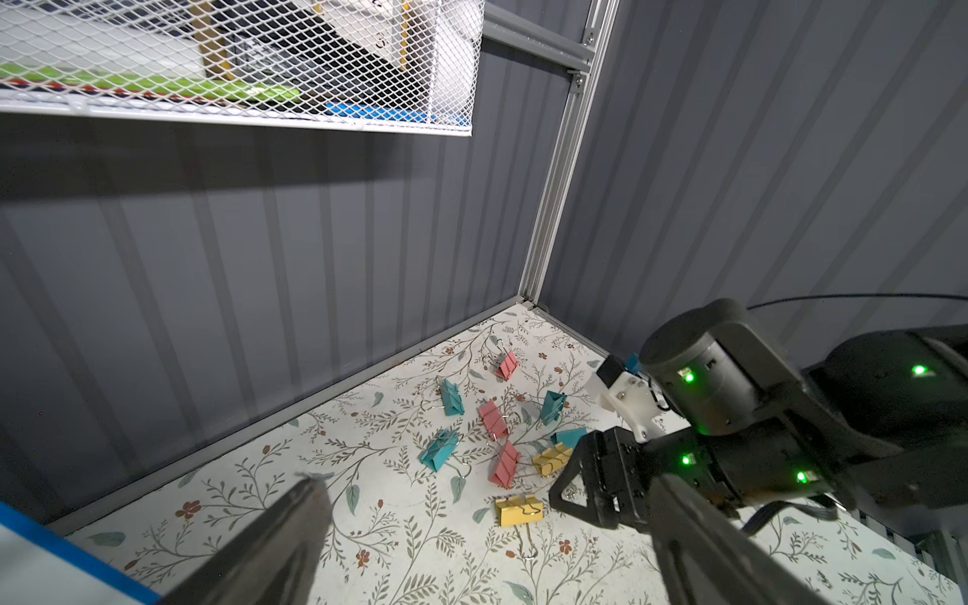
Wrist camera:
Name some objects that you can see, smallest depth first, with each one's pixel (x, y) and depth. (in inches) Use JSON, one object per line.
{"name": "white wire mesh basket", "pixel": [397, 65], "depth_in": 10.4}
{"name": "teal binder clip", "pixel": [438, 452], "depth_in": 16.4}
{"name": "red binder clip", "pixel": [508, 459], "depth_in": 17.1}
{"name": "red binder clip", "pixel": [495, 424], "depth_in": 18.5}
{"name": "teal binder clip", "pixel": [553, 402], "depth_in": 19.0}
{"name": "teal binder clip", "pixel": [451, 399], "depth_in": 19.2}

